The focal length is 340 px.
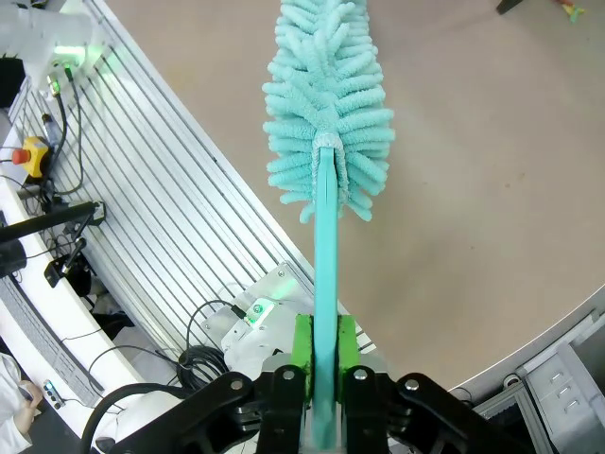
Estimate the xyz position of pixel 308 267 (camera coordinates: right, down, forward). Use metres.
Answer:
(0.014, 0.055, 0.589)

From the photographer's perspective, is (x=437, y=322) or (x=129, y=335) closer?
(x=437, y=322)

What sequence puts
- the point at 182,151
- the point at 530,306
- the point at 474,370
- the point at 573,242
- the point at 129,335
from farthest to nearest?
1. the point at 129,335
2. the point at 182,151
3. the point at 474,370
4. the point at 530,306
5. the point at 573,242

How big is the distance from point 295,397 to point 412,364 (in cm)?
42.3

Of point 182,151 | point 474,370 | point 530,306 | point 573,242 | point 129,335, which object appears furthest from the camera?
point 129,335

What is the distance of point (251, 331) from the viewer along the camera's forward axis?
1.785ft

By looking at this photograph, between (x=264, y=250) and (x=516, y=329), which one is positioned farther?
(x=264, y=250)

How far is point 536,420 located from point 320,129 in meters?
1.61

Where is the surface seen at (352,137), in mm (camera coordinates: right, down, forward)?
(25, -47, 158)

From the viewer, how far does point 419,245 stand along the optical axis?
40.7 centimetres

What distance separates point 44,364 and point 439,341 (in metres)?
1.02

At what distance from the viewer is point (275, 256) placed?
601mm

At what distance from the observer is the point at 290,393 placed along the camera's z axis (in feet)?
0.30

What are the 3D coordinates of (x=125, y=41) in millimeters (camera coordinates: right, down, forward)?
(-358, -396, 553)

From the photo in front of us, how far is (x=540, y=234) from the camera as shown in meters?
0.36

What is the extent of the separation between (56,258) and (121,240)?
0.17 m

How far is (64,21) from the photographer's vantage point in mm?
483

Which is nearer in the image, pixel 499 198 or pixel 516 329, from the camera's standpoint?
pixel 499 198

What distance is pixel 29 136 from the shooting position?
62.6cm

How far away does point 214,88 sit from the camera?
0.41m

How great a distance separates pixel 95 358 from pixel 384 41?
837 millimetres

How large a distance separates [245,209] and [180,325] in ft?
1.04

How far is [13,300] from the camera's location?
2.243 feet
